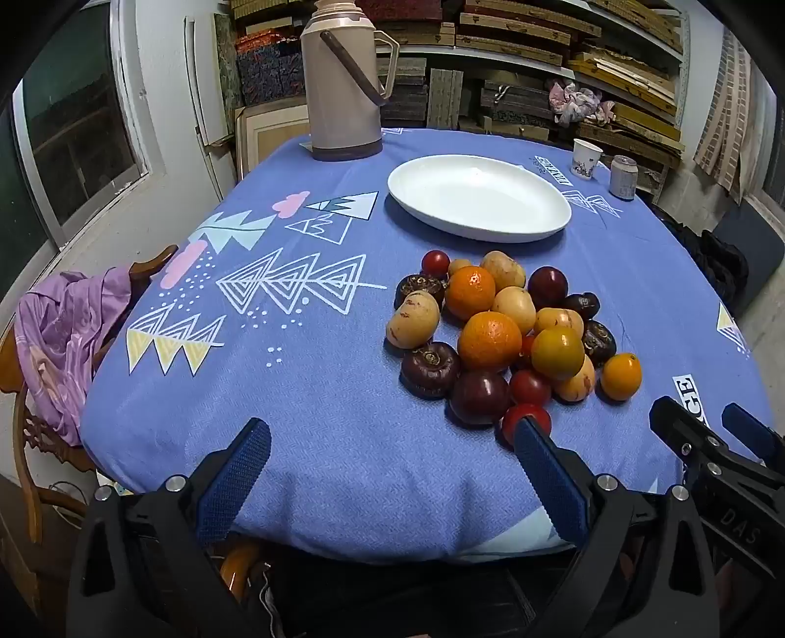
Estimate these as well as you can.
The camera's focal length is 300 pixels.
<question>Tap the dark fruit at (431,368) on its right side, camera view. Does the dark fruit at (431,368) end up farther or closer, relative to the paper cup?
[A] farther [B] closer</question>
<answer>A</answer>
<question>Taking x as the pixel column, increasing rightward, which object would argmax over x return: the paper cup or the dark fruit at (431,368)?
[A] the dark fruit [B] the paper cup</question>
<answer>B</answer>
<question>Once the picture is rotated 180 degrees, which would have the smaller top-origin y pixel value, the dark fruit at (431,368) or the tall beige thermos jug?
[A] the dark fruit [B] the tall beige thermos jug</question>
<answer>A</answer>
